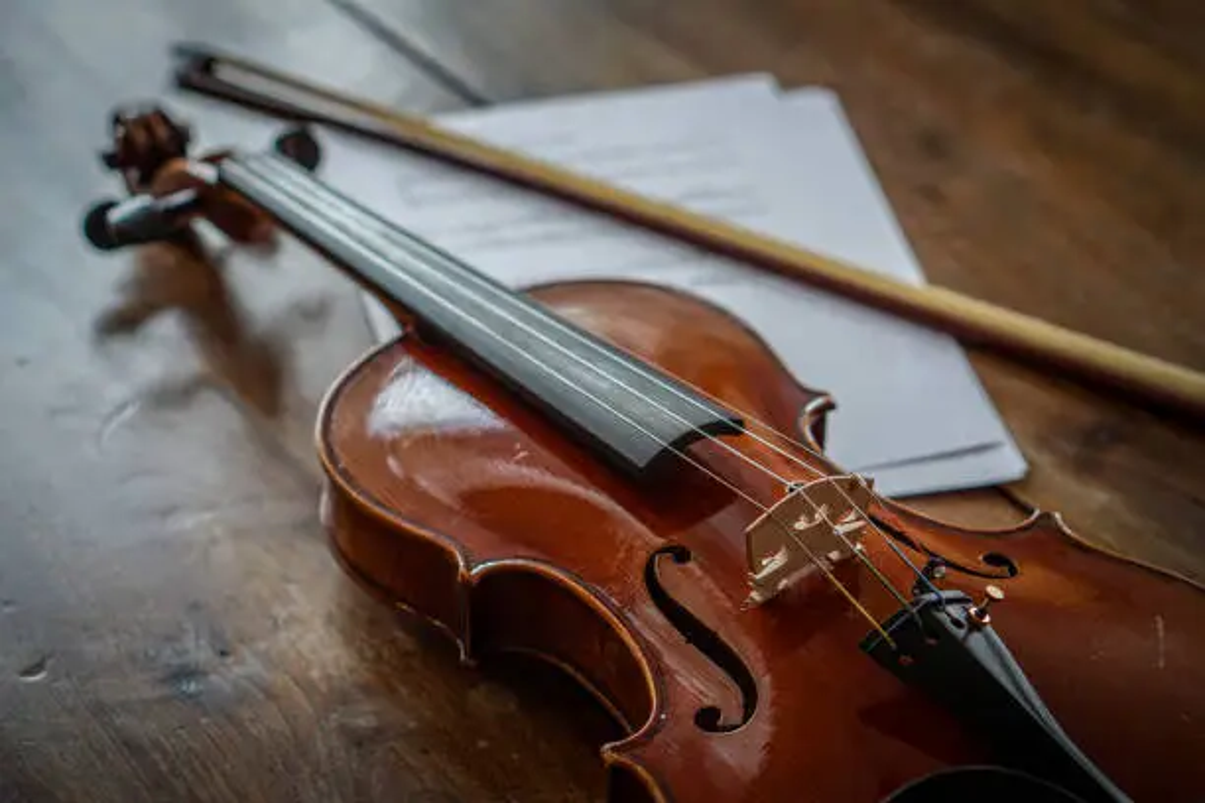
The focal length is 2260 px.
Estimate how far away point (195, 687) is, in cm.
72.8
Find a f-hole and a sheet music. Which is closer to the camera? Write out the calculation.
F-hole: pixel (701, 644), depth ≈ 65.3 cm
Sheet music: pixel (745, 187), depth ≈ 90.8 cm
Compare the depths: 65.3 < 90.8
Closer to the camera: f-hole
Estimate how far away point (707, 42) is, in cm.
99.0
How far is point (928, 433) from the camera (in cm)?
80.2
